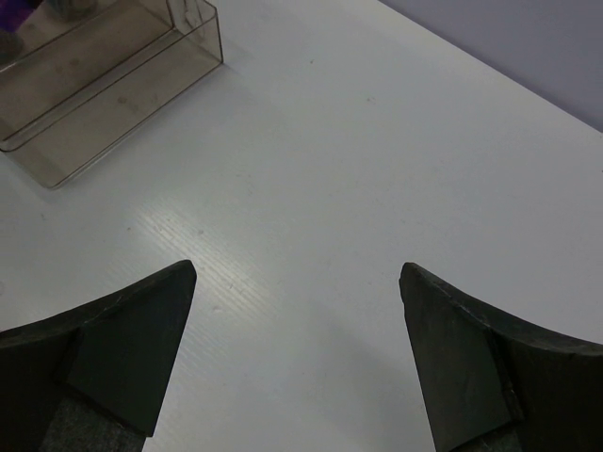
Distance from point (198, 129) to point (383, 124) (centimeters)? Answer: 19.4 cm
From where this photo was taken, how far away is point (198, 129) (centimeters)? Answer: 37.6 cm
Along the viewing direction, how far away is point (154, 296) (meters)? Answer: 0.112 m
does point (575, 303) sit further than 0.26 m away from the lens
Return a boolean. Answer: true
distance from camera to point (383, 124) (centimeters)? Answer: 39.6 cm
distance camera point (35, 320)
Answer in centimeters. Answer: 29.2 cm
